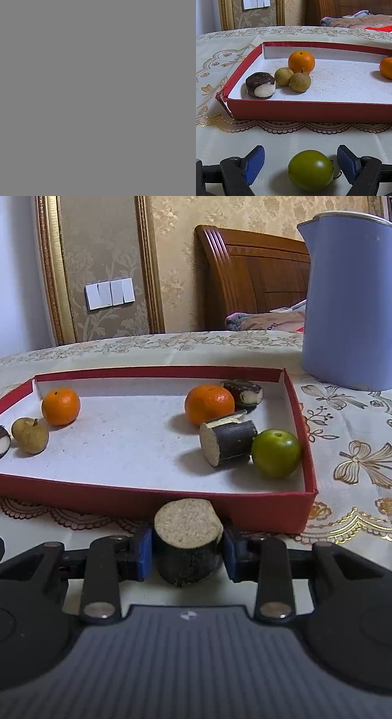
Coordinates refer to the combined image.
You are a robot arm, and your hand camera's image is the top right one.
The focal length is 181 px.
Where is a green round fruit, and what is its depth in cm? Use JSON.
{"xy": [310, 170], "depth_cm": 12.0}
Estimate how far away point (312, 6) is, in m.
1.113
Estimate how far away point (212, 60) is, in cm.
35.2
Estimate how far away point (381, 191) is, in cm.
12.6
